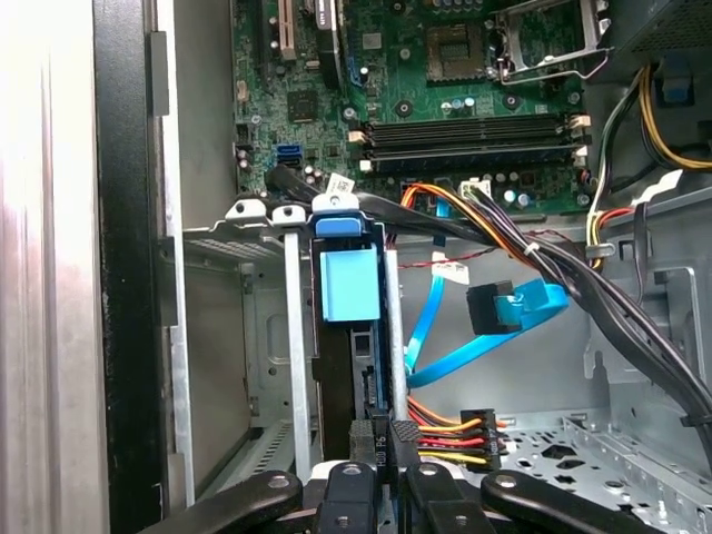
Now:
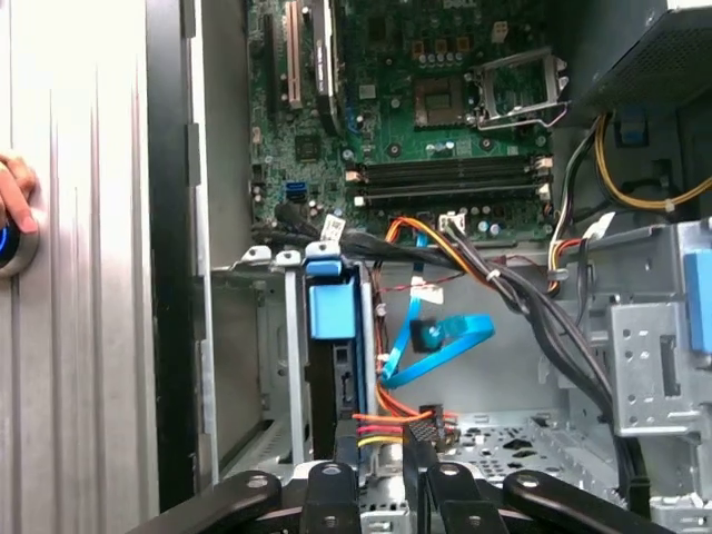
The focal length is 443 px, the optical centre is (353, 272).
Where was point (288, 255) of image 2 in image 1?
[288, 211]
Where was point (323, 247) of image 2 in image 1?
[335, 200]
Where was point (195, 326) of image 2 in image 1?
[162, 309]
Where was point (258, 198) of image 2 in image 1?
[244, 164]
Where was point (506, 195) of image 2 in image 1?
[536, 159]
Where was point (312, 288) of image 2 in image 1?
[322, 255]
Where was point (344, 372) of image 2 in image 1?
[365, 365]
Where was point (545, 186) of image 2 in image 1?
[584, 147]
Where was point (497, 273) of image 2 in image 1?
[536, 246]
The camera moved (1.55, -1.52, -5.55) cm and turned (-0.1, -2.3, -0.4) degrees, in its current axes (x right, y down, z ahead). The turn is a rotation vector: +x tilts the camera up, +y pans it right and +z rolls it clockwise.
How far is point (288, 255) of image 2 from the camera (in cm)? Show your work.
In image 1: (288, 211)
Lens distortion: small
Without the rotation = (288, 211) rotated by (0.1, 2.3, 0.4) degrees = (306, 210)
Shift in y = 210 - 255 = -45 px
Pixels from centre = 210 - 272 = -62 px
Depth = (focal length * move down - pixels from centre * move ahead) / shift = (443 * (-1.52) - (-62) * (-5.55)) / (-45) = (-673.36 - 344.1) / (-45) = -1017.46 / (-45) = 22.6 cm
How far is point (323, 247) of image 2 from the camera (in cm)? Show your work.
In image 1: (335, 200)
Lens distortion: small
Without the rotation = (335, 200) rotated by (0.1, 2.3, 0.4) degrees = (353, 199)
Shift in y = 199 - 247 = -48 px
Pixels from centre = 199 - 272 = -73 px
Depth = (focal length * move down - pixels from centre * move ahead) / shift = (443 * (-1.52) - (-73) * (-5.55)) / (-48) = (-673.36 - 405.15) / (-48) = -1078.51 / (-48) = 22.5 cm
